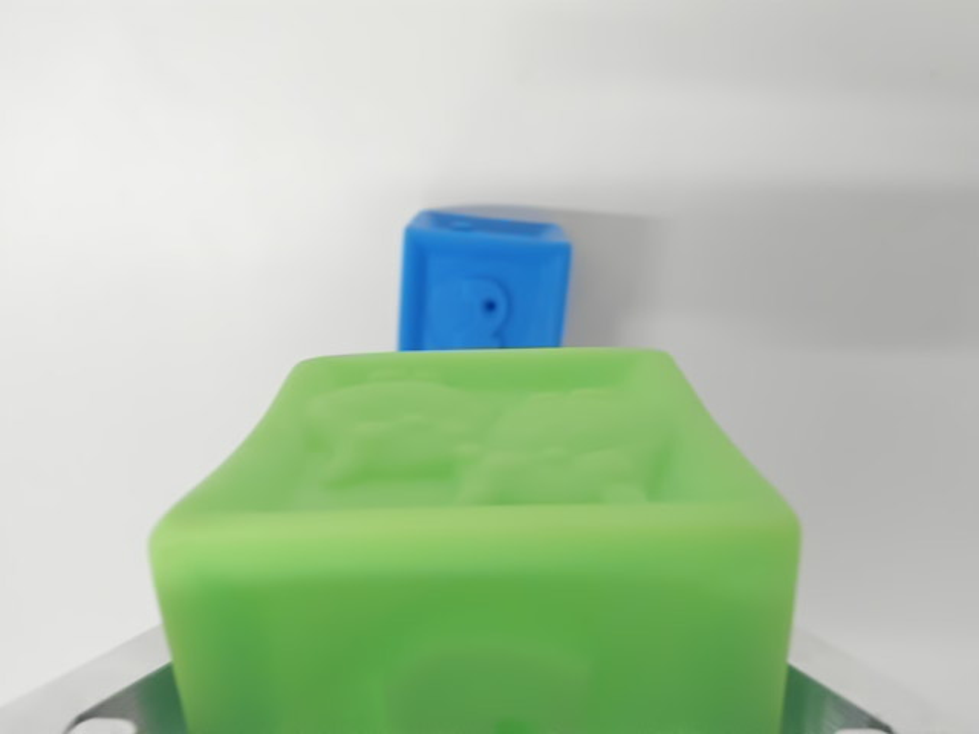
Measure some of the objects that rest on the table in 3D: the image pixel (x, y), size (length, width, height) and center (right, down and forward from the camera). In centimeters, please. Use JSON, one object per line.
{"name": "blue block", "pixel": [470, 282], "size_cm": [5.3, 4.3, 5.2], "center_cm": [-0.1, -3.1, 27.7]}

